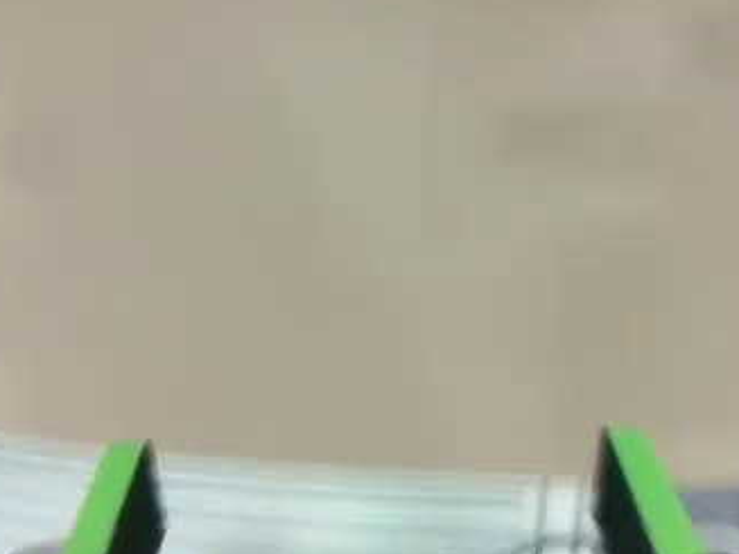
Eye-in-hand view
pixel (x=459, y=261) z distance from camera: 41.3 centimeters
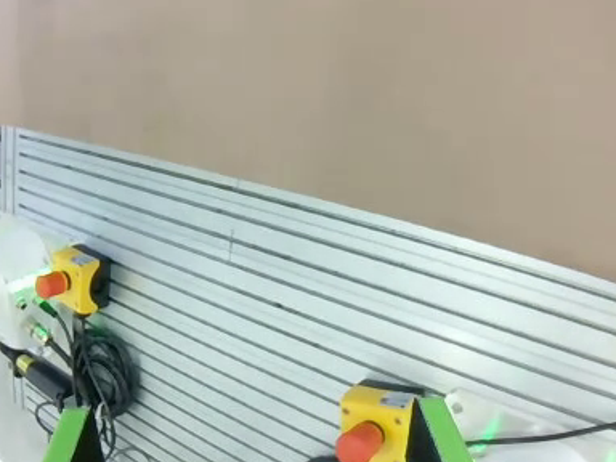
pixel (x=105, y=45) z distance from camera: 54.7 centimeters
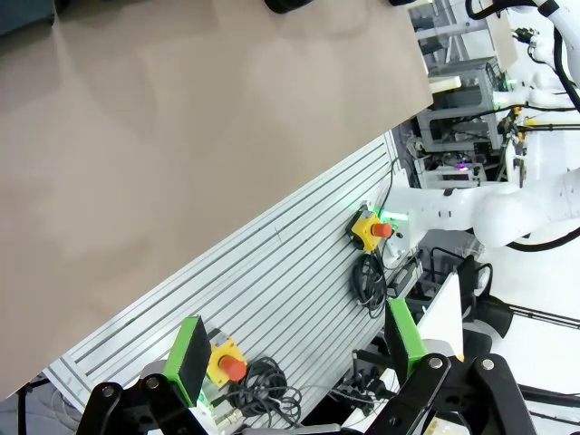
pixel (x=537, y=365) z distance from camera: 204.2 centimeters
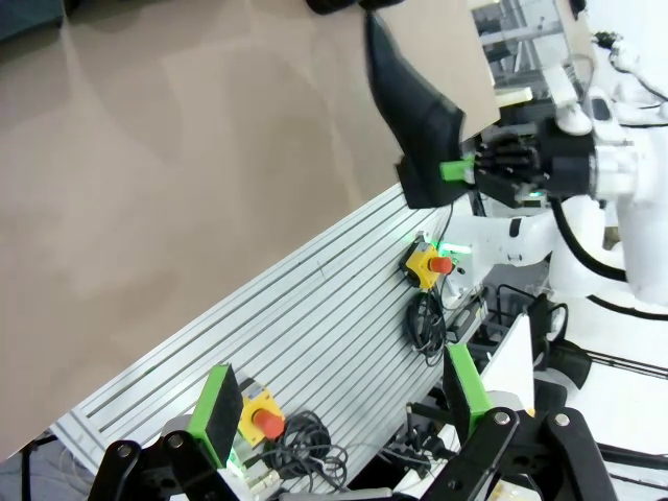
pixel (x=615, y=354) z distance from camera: 238.0 centimeters
